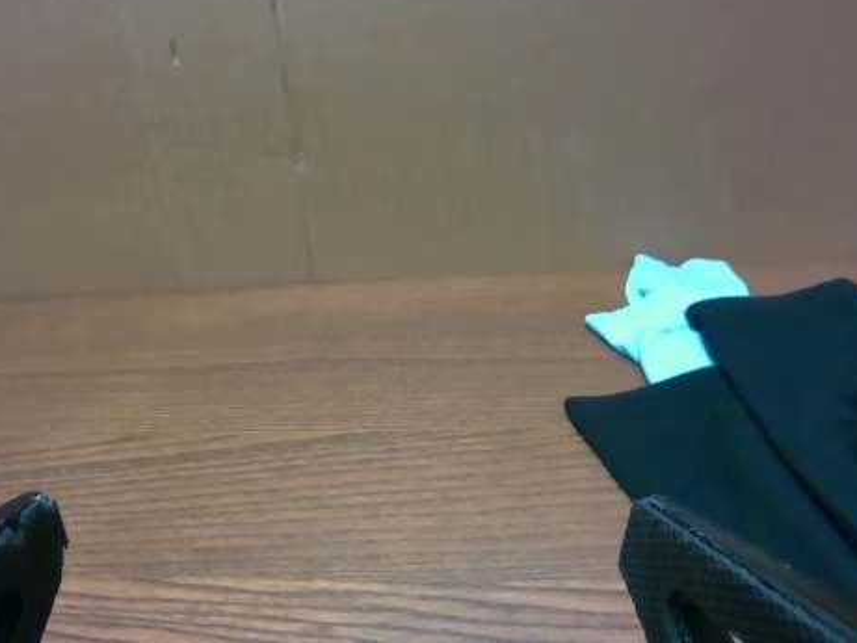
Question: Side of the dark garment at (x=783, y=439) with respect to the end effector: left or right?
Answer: right

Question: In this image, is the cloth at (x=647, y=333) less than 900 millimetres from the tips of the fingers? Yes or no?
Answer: yes

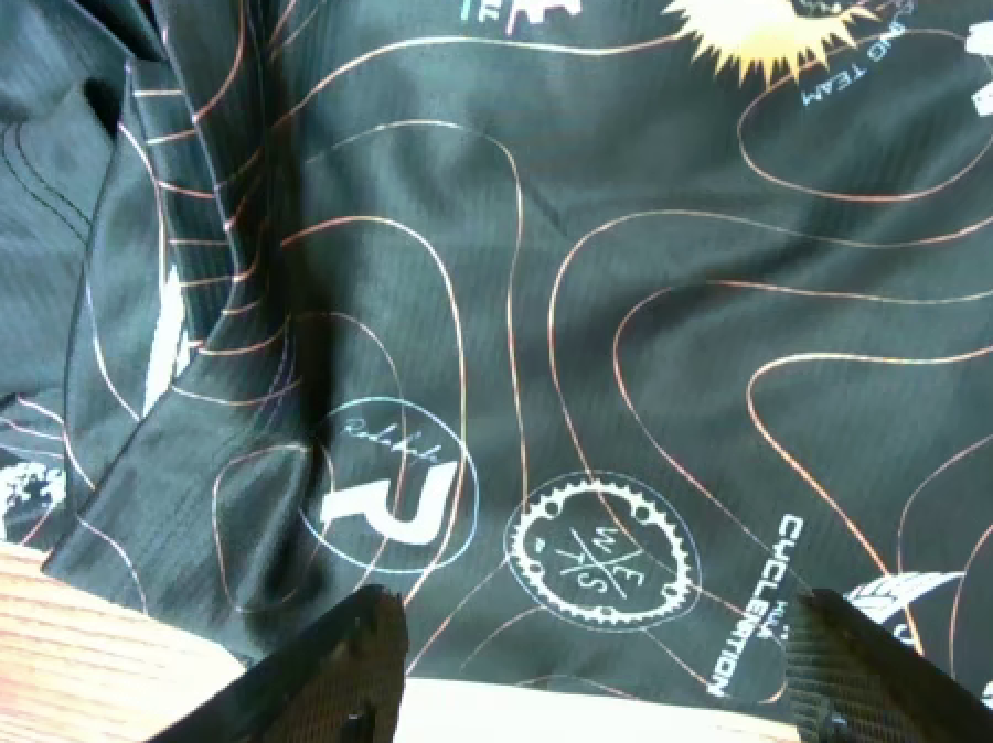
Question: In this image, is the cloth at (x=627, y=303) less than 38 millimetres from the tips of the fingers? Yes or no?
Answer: no

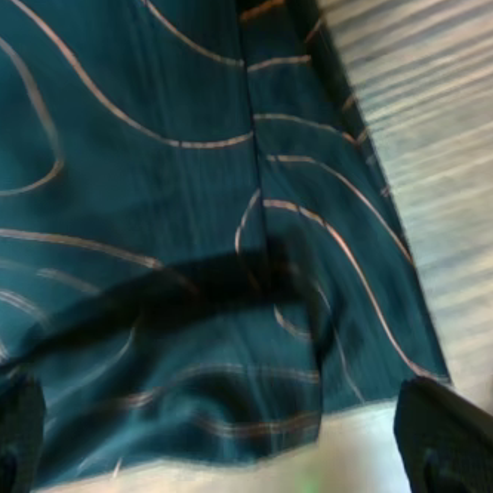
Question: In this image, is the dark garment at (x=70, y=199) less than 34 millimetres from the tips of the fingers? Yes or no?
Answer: no

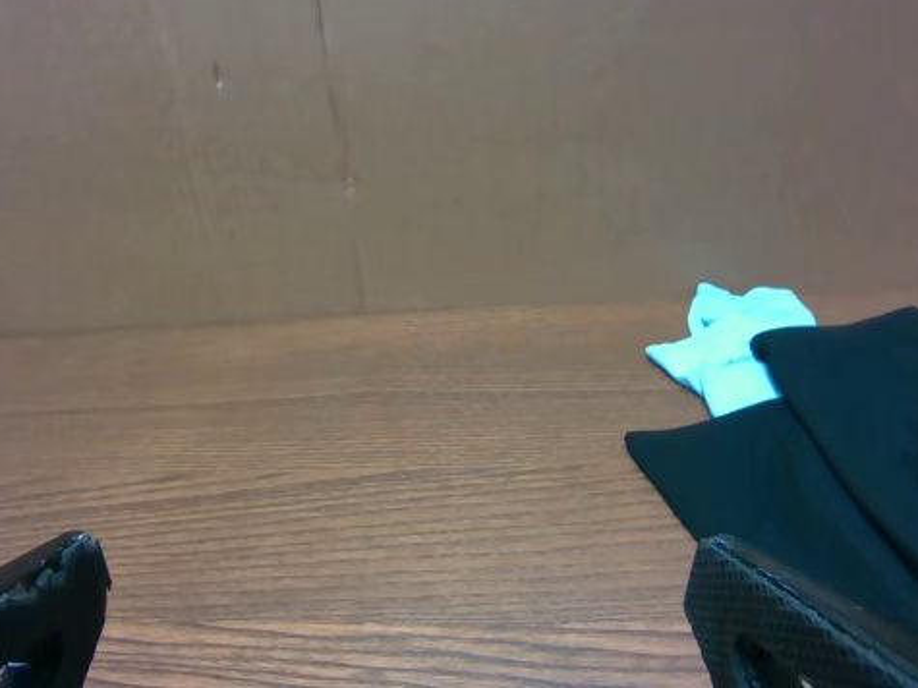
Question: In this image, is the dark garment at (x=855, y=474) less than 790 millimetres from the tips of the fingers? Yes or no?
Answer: yes

